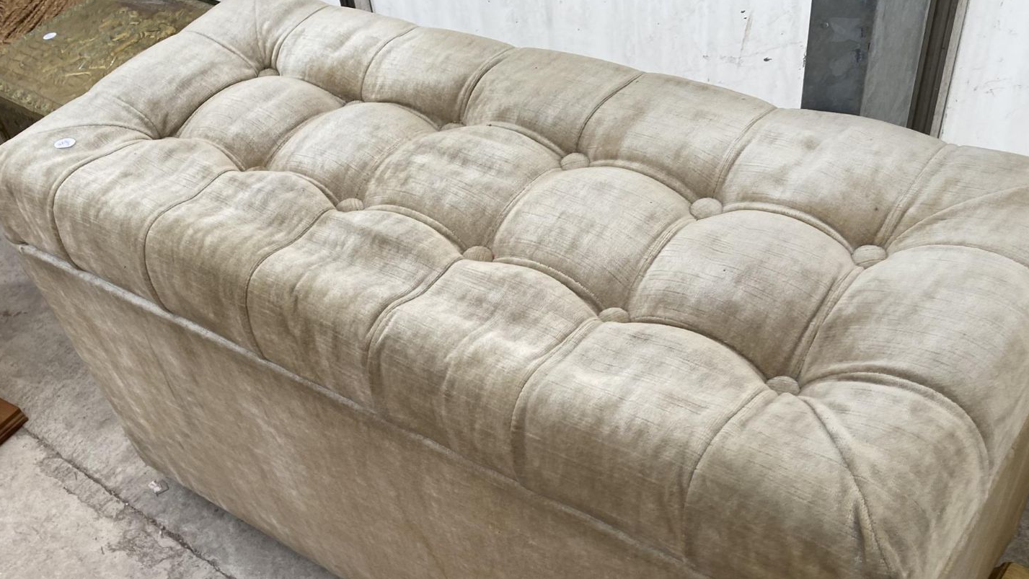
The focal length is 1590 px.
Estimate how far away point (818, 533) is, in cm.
107.5
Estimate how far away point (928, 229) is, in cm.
120.0
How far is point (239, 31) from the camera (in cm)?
153.2
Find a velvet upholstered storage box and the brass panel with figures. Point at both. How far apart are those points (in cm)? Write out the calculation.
Velvet upholstered storage box: pixel (581, 361), depth ≈ 117.3 cm
Brass panel with figures: pixel (76, 52), depth ≈ 184.2 cm
Gap in the image plane ≈ 66.1 cm
Depth gap = 184.2 - 117.3 = 66.9 cm
Total distance = √(gap in the image plane² + depth gap²) = √(66.1² + 66.9²) = 94.0 cm
